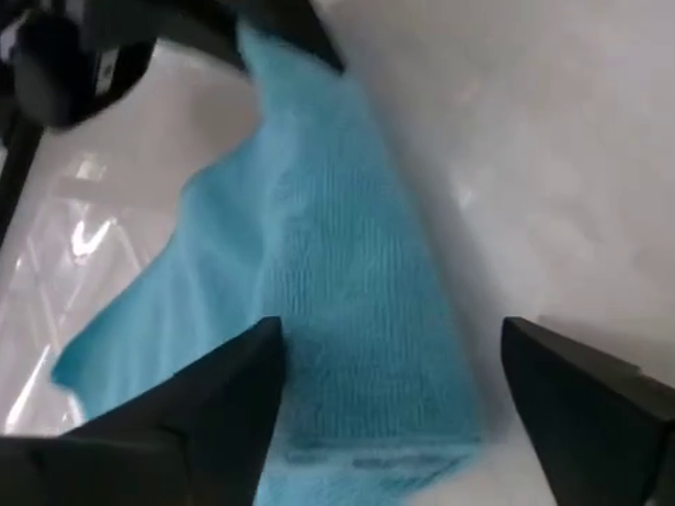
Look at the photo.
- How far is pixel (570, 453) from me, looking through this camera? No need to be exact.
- About 8 centimetres.
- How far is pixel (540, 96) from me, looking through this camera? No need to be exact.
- About 11 centimetres.
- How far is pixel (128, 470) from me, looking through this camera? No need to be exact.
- About 5 centimetres.
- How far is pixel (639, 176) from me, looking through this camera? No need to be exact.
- About 10 centimetres.
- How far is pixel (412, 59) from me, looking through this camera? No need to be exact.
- About 14 centimetres.
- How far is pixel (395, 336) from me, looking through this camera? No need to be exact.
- About 11 centimetres.
